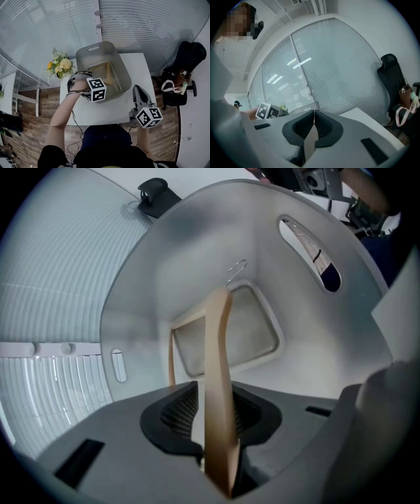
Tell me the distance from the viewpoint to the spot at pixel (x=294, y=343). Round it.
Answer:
0.20 m
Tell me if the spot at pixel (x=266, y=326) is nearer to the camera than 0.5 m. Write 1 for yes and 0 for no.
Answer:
1
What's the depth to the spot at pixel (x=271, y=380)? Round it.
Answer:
0.22 m
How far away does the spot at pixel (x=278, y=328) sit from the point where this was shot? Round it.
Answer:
0.22 m
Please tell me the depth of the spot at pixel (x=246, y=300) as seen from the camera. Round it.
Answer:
0.25 m
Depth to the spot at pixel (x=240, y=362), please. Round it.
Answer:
0.25 m
